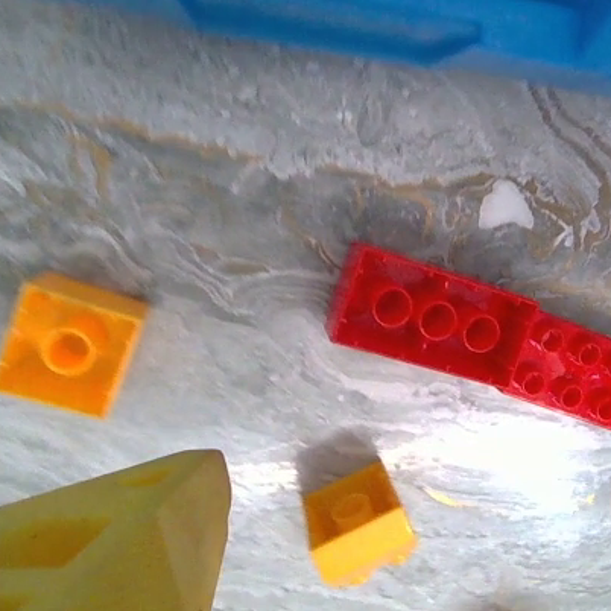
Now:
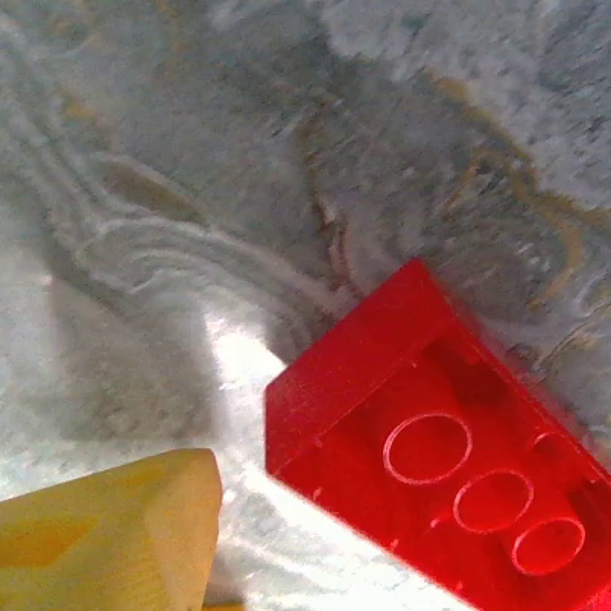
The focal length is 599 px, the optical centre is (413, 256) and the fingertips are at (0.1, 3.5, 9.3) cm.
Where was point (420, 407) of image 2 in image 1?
[380, 289]
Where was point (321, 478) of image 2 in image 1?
[354, 336]
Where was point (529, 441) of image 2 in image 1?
[442, 287]
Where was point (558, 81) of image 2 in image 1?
[371, 141]
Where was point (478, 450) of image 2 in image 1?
[415, 300]
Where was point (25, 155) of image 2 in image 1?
[191, 276]
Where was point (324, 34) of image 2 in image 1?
[273, 175]
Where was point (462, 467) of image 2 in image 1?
[413, 310]
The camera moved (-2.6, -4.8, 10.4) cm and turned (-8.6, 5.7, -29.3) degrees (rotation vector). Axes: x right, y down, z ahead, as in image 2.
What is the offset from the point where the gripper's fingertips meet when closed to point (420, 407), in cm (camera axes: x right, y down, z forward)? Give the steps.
Same point in image 1: (380, 289)
Lens distortion: small
Corrected for the turn = (380, 289) rotated by (8.6, -5.7, 29.3) degrees = (332, 167)
Disparity in y = 167 − 407 = -240 px
Pixels from centre = 167 − 256 = -89 px
Depth = (focal length × move down − pixels from centre × move ahead) / disparity = (599 × (-4.8) − (-89) × 10.4) / (-240) = (-2875.2 − (-925.6)) / (-240) = -1949.6 / (-240) = 8.1 cm
Right of the camera = (x − centre x) × depth / focal length = (420 − 413) × 8.1 / 599 = 0.1 cm
Down from the camera = (y − centre y) × depth / focal length = (407 − 256) × 8.1 / 599 = 2.0 cm
Offset = (right, down, depth) − fingertips = (0.1, 2.0, 8.1) − (0.1, 3.5, 9.3) = (0.0, -1.5, -1.2) cm
Between the fingers? no
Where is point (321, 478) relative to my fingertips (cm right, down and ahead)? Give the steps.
Same point in image 1: (354, 336)
Lens distortion: small
Corrected for the turn = (354, 336) rotated by (8.6, -5.7, 29.3) degrees = (286, 195)
Disparity in y = 195 − 478 = -283 px
Pixels from centre = 195 − 256 = -61 px
Depth = (focal length × move down − pixels from centre × move ahead) / disparity = (599 × (-4.8) − (-61) × 10.4) / (-283) = (-2875.2 − (-634.4)) / (-283) = -2240.8 / (-283) = 7.9 cm
Right of the camera = (x − centre x) × depth / focal length = (321 − 413) × 7.9 / 599 = -1.2 cm
Down from the camera = (y − centre y) × depth / focal length = (478 − 256) × 7.9 / 599 = 2.9 cm
Offset = (right, down, depth) − fingertips = (-1.2, 2.9, 7.9) − (0.1, 3.5, 9.3) = (-1.3, -0.6, -1.4) cm
Between the fingers? maybe
